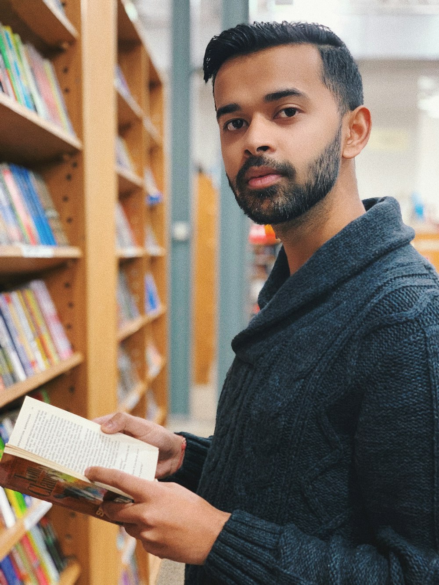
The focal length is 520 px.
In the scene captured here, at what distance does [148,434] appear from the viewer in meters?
1.07

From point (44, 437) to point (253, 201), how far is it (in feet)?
1.74

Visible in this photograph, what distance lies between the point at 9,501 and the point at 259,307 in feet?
2.70

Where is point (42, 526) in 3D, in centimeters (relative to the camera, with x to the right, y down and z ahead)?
(-56, 74, 165)

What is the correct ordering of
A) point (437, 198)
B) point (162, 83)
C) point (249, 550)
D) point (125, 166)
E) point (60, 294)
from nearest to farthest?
point (249, 550), point (60, 294), point (125, 166), point (162, 83), point (437, 198)

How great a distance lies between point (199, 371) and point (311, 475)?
5.40m

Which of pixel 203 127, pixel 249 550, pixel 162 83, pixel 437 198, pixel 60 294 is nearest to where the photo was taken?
pixel 249 550

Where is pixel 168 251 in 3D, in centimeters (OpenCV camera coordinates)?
(-43, -34, 435)

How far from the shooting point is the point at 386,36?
5508 mm

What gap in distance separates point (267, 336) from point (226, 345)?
3.28 meters

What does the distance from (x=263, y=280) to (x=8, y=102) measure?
3103mm

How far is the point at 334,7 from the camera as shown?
4984 millimetres

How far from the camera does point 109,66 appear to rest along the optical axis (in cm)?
208

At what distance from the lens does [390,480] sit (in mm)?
699

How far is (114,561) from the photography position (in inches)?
76.8

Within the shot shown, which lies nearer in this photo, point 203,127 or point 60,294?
point 60,294

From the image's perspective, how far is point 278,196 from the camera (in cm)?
87

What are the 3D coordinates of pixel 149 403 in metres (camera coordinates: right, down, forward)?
(-0.48, 0.77, 3.61)

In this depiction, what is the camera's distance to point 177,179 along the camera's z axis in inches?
173

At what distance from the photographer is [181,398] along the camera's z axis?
4.41 metres

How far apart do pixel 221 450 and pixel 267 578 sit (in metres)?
0.25

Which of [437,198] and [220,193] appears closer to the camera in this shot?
[220,193]

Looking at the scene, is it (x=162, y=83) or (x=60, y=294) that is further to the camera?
(x=162, y=83)
